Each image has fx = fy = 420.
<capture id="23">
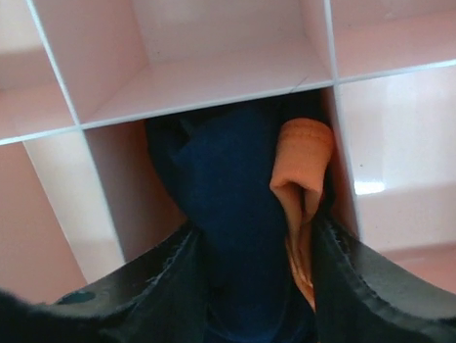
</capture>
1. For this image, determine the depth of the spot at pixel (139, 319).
65mm.
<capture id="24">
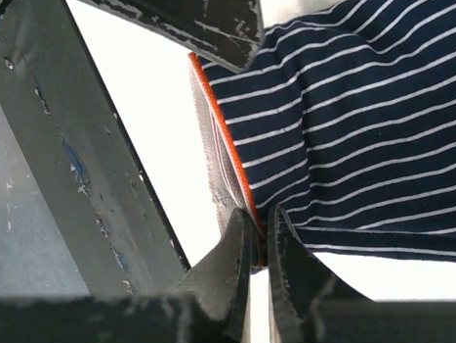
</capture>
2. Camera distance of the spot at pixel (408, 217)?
151mm.
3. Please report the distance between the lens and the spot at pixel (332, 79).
147mm.
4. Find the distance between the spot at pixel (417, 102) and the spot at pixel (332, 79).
30mm.
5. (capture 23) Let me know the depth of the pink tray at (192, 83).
116mm.
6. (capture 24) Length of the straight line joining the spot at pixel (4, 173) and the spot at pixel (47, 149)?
90mm.
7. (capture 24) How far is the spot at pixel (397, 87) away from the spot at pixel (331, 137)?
30mm.
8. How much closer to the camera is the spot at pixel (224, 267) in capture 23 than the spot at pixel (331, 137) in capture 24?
37mm.
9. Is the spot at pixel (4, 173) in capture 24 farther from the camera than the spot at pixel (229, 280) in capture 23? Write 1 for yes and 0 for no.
1
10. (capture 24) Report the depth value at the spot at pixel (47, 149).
315mm.
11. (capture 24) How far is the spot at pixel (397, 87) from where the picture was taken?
138mm.
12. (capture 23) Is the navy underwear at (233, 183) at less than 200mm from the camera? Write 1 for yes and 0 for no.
1
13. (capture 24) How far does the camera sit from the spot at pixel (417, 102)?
137mm.
